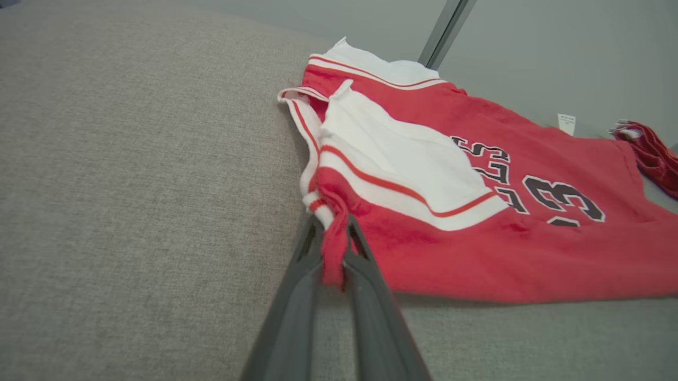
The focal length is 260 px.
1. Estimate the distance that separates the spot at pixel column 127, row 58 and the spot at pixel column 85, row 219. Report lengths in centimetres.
15.8 cm
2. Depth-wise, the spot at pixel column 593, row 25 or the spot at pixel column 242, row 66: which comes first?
Closer: the spot at pixel column 242, row 66
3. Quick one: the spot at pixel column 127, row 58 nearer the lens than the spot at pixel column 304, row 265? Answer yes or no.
no
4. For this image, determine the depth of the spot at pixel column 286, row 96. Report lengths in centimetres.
20.7 cm from the camera.
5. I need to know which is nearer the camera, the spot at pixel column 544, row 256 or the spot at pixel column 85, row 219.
The spot at pixel column 85, row 219 is closer to the camera.
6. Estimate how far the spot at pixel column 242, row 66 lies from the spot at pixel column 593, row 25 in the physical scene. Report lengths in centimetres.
Just about 87.3 cm.
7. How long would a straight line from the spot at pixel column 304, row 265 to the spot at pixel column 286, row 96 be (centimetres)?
Best guess: 17.0 cm.
